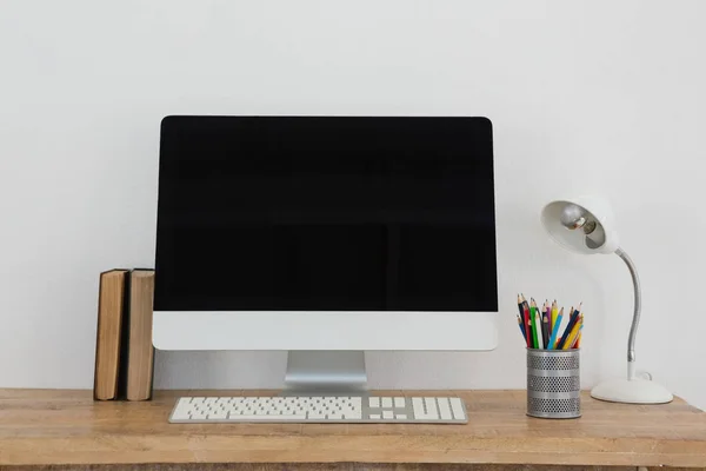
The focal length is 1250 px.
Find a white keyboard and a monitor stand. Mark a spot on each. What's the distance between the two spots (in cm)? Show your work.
White keyboard: at (320, 410), depth ≈ 207.3 cm
Monitor stand: at (325, 373), depth ≈ 222.6 cm
Difference across the image ≈ 4.4 cm
Depth difference = 222.6 - 207.3 = 15.3 cm
Straight-line distance = √(difference across the image² + depth difference²) = √(4.4² + 15.3²) = 15.9 cm
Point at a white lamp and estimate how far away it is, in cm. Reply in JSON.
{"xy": [588, 239], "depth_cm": 229.8}
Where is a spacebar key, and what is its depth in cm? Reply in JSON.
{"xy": [267, 418], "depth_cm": 203.9}
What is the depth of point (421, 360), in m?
2.397
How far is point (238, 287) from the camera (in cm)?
219.3
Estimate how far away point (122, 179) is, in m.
2.400
